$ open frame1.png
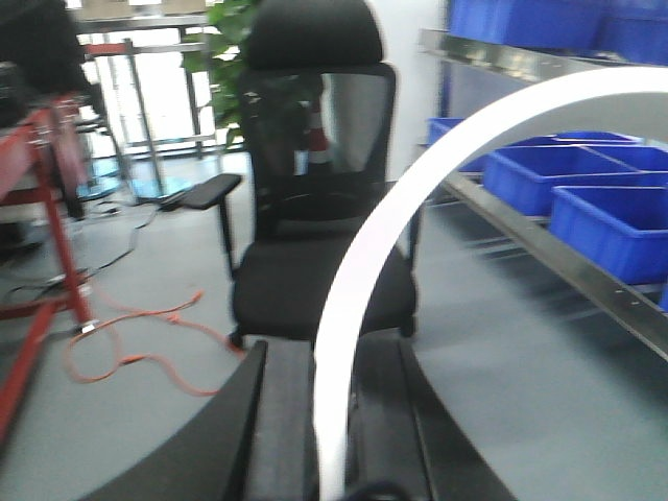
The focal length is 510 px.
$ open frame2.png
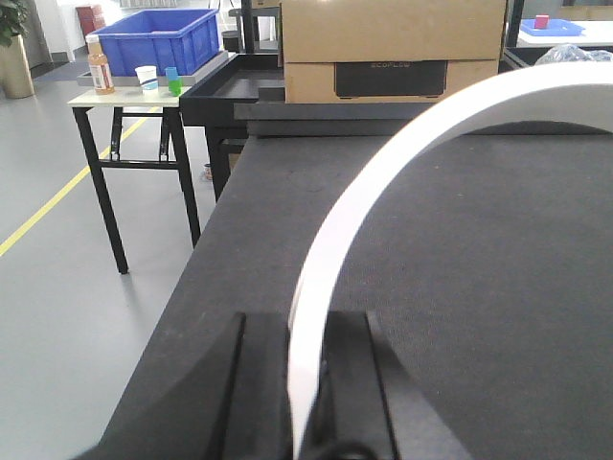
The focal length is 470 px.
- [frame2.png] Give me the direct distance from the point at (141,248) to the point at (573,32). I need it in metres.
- 2.33 metres
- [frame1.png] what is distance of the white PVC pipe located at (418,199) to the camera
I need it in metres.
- 0.11 metres
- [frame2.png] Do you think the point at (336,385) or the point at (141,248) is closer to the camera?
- The point at (336,385)
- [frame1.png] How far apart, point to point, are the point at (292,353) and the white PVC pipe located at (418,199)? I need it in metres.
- 0.04 metres
